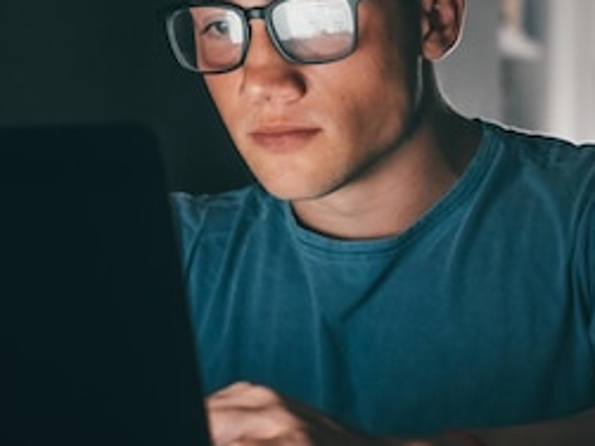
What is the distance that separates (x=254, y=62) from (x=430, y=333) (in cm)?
24

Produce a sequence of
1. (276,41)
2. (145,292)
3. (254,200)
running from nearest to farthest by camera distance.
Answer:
(145,292), (276,41), (254,200)

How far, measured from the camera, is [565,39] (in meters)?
4.83

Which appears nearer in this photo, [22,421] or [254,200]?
[22,421]

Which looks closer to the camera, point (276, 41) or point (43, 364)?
point (43, 364)

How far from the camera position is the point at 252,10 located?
4.50 feet

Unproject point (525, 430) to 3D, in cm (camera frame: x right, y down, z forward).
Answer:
(12, 11, 106)

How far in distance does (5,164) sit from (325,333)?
2.29 feet

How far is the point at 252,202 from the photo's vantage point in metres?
1.66

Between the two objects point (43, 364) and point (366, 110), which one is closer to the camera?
point (43, 364)

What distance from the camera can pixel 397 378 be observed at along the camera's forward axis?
1.50 metres

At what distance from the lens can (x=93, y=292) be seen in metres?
0.85

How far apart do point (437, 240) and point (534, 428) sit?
46 cm

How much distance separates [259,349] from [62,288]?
2.37 feet

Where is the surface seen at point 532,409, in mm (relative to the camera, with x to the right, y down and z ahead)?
(178, 141, 1508)

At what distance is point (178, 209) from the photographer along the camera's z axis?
5.62 ft

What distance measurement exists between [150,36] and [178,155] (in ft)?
0.62

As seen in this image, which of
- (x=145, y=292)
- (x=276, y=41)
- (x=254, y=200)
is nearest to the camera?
(x=145, y=292)

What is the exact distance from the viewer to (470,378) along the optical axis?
59.0 inches

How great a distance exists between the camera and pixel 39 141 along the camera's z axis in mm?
843

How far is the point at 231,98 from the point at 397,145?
155mm

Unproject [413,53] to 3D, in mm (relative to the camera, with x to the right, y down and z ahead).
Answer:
(92, -134, 1580)

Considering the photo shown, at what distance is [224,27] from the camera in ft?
4.70
